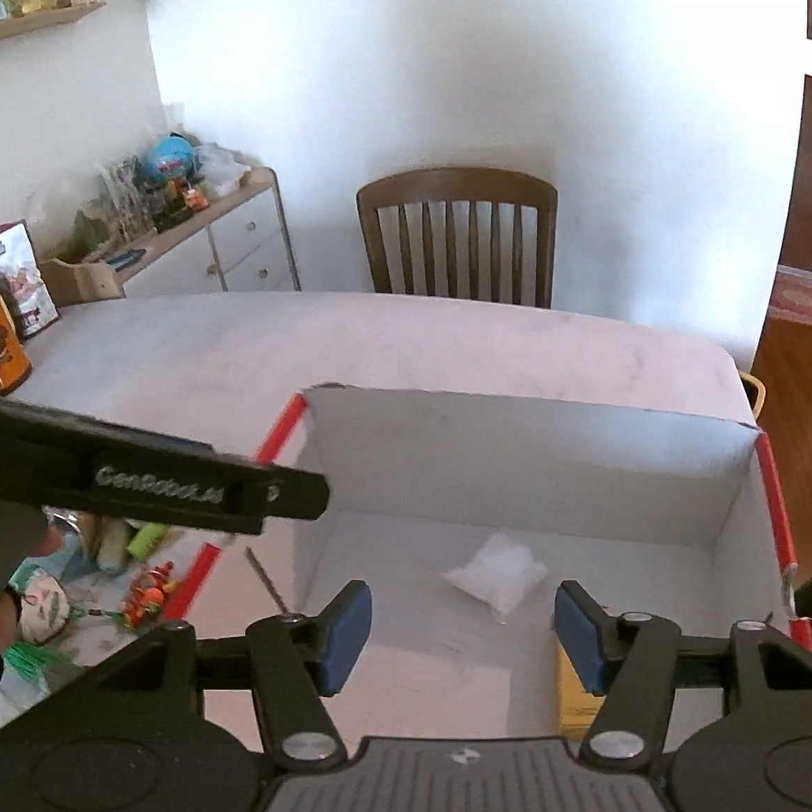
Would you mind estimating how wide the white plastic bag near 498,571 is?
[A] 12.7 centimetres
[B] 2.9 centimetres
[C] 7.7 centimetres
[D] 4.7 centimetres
D
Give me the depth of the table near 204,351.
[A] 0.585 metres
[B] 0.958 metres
A
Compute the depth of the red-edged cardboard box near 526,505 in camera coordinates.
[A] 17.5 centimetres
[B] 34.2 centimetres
B
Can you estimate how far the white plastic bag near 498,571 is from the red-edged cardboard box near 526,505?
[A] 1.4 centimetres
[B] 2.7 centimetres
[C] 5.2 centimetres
C
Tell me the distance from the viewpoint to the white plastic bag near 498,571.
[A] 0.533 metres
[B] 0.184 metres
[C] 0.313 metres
C
